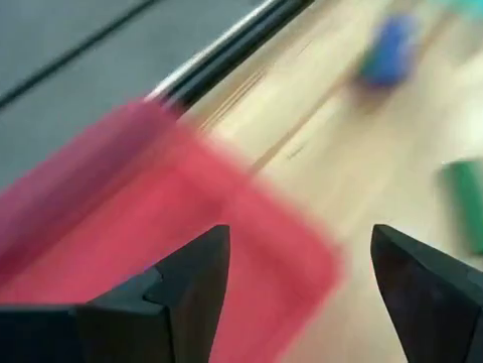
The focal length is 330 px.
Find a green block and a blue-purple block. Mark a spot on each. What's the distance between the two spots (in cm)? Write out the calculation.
Green block: pixel (464, 172), depth ~ 25.5 cm
Blue-purple block: pixel (387, 65), depth ~ 26.9 cm
Offset across the image ~ 10.6 cm
Depth offset = 26.9 - 25.5 = 1.4 cm
Total distance = sqrt(offset across the image**2 + depth offset**2) = sqrt(10.6**2 + 1.4**2) = 10.7 cm
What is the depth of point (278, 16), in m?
0.347
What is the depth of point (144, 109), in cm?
22.6
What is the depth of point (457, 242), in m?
0.246
